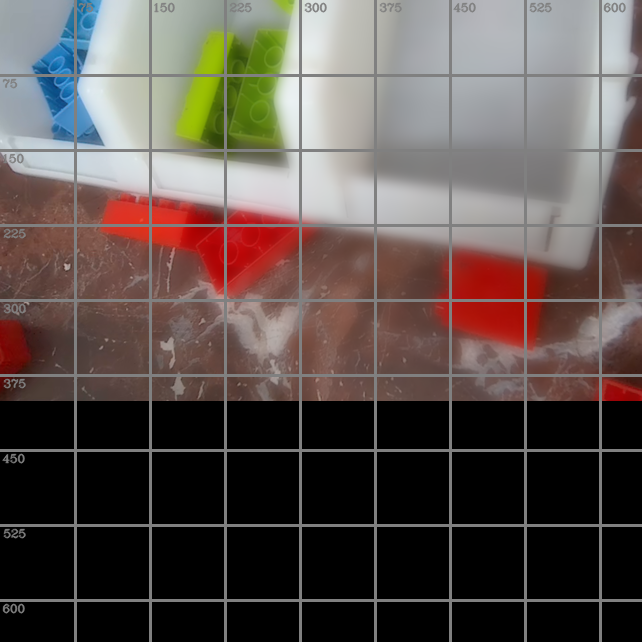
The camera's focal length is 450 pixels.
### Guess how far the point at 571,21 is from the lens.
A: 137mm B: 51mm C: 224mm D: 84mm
C

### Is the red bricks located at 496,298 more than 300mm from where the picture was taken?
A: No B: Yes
A

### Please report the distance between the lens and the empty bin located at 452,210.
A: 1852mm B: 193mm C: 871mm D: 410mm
B

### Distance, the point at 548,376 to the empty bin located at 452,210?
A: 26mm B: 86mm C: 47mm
B

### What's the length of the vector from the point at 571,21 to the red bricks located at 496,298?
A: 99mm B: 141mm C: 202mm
B

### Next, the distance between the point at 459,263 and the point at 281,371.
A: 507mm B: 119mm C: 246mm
B

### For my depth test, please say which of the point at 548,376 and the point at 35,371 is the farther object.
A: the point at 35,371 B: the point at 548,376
A

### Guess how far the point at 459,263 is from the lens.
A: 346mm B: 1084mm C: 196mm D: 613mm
C

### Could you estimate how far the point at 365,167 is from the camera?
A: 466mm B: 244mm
B

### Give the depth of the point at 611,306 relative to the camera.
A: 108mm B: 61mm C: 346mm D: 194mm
D

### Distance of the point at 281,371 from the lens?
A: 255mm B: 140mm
A

